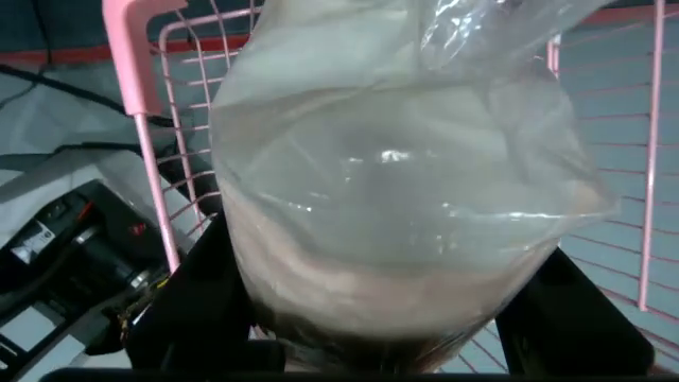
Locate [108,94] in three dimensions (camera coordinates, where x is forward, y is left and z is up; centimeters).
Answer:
(85.4, 55.7, 23.6)

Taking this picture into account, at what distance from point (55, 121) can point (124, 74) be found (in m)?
0.87

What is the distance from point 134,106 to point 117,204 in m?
0.60

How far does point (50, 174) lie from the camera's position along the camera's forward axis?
699mm

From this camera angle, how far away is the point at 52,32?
2.522 feet

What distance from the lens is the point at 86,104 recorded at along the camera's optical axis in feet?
2.84

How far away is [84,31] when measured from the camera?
0.77m

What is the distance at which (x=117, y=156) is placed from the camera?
69.1cm

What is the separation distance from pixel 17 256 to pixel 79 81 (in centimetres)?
42.2

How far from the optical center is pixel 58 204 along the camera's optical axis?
2.430 ft

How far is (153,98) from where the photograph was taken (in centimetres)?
23.7

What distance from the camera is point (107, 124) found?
2.882 ft

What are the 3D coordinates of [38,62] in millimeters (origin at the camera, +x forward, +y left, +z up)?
(822, 699, 304)

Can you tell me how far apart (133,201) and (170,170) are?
0.13 meters

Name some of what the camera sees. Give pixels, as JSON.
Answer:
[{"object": "pack", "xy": [393, 202]}]
